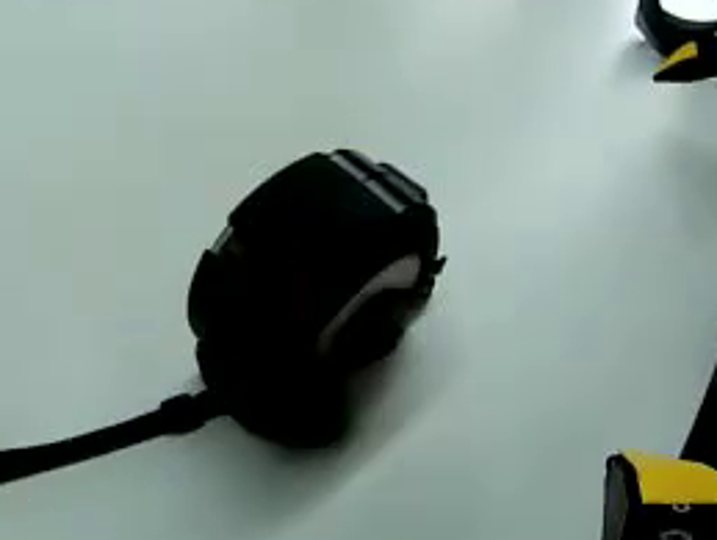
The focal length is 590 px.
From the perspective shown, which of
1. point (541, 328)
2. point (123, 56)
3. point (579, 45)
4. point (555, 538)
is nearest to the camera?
point (555, 538)

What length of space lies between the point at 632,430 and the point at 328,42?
0.369 m

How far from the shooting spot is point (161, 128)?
1.040ft

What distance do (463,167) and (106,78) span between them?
240 mm

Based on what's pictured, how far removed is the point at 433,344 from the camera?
0.838 feet

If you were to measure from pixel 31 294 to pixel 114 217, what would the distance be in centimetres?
6.0

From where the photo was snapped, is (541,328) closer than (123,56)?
Yes

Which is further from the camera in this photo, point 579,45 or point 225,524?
point 579,45

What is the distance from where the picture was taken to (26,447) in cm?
16.7

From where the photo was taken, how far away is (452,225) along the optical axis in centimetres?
31.9

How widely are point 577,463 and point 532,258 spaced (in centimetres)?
12.3

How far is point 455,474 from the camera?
21.3cm

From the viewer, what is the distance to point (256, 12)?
47.3 centimetres

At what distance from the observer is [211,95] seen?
0.356 m

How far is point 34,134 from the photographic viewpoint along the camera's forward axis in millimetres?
286

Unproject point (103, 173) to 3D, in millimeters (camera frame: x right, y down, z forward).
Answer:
(-131, -48, 278)

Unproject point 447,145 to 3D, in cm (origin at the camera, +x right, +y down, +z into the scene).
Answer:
(5.9, -8.1, 37.9)
